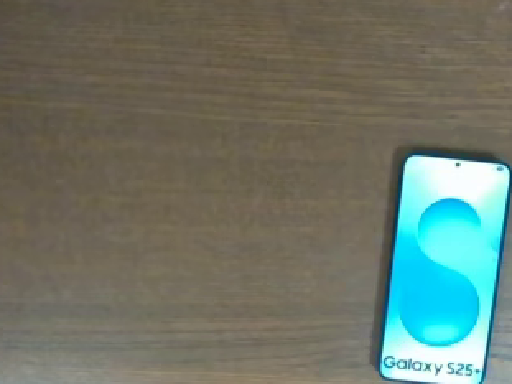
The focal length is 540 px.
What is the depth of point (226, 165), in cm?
37.0
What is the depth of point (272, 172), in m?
0.371
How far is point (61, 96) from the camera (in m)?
0.365
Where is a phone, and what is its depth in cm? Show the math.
Position in the image: (453, 208)
Edge pixels: (391, 262), (497, 276)
Span in the image = sqrt((497 - 391)^2 + (276 - 262)^2) = 107 px
True span ≈ 7.4 cm
Distance from the camera = focal length * true span / span in the image = 540 * 7.4 / 107 = 37.3 cm
